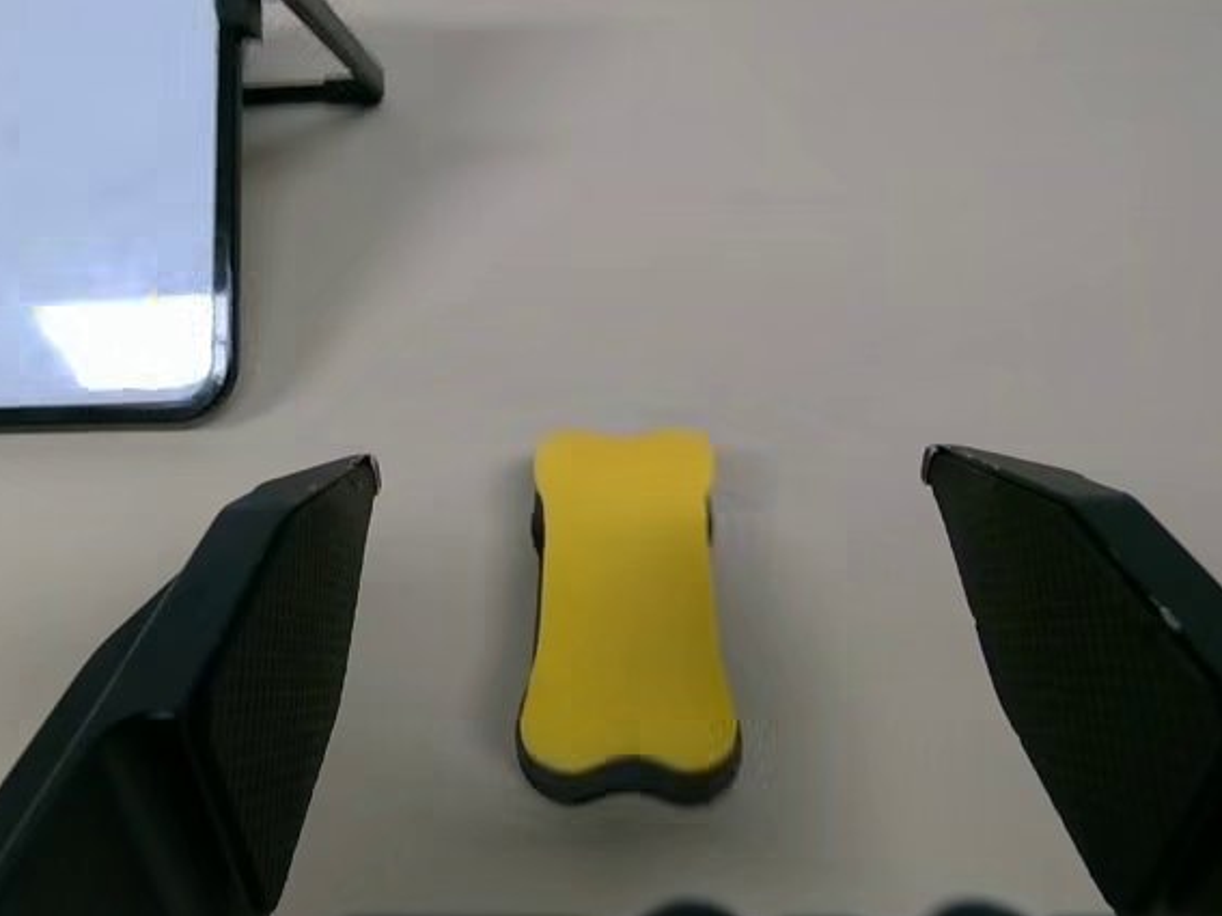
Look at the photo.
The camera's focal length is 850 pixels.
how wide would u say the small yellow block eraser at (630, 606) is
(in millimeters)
It's about 33 mm across.

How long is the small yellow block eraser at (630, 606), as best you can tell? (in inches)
Around 2.7 in, longest side.

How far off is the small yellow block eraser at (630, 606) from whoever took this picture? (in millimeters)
The depth is 160 mm.

